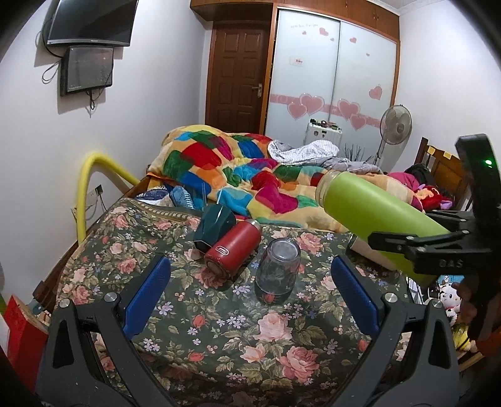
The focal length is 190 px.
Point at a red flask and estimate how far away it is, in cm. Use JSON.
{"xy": [233, 249], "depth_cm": 32.5}
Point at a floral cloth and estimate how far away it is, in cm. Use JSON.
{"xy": [219, 329], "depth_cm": 24.9}
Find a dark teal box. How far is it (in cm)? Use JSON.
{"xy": [214, 224], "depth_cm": 36.5}
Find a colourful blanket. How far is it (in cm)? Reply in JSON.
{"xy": [238, 168], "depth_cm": 91.4}
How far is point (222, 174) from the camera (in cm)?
78.8
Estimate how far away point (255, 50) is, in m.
2.085
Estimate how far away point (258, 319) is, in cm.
26.9
